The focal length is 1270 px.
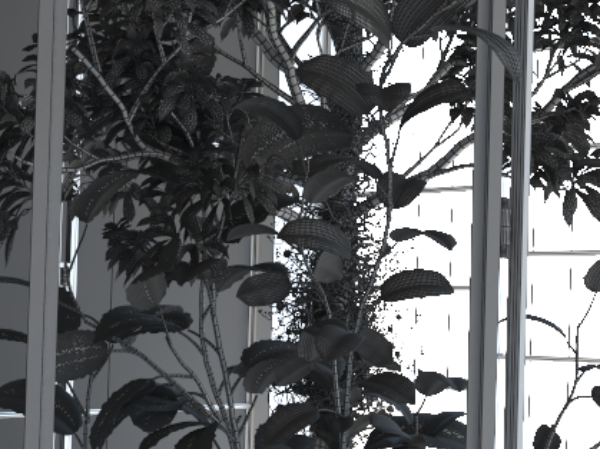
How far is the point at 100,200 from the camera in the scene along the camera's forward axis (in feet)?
10.2

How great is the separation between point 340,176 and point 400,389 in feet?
1.64

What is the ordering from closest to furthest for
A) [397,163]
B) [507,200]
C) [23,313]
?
[507,200] < [397,163] < [23,313]

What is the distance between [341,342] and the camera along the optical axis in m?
2.23

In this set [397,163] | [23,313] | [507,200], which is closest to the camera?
[507,200]

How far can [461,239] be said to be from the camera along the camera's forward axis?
5.45 meters

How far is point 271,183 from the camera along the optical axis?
3.01 m

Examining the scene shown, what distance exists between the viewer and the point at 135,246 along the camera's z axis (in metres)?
3.05

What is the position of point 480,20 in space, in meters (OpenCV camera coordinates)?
(0.32, -0.36, 2.33)

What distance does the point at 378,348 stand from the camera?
259cm

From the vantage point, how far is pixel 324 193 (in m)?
2.67

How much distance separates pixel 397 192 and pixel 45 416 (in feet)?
2.45

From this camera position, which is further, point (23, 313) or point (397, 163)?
point (23, 313)

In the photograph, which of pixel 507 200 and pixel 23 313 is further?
pixel 23 313

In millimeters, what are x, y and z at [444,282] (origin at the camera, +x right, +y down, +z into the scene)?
(259, 106, 2329)

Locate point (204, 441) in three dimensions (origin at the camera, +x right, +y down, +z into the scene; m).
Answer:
(-0.22, 0.51, 2.96)

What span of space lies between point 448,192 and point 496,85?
10.5ft

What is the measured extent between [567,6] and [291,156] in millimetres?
821

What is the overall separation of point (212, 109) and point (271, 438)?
2.76 feet

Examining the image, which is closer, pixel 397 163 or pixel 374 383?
pixel 374 383

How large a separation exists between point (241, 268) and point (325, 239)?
82 cm

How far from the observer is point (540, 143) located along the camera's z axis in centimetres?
301

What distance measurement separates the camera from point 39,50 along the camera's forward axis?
6.98 feet
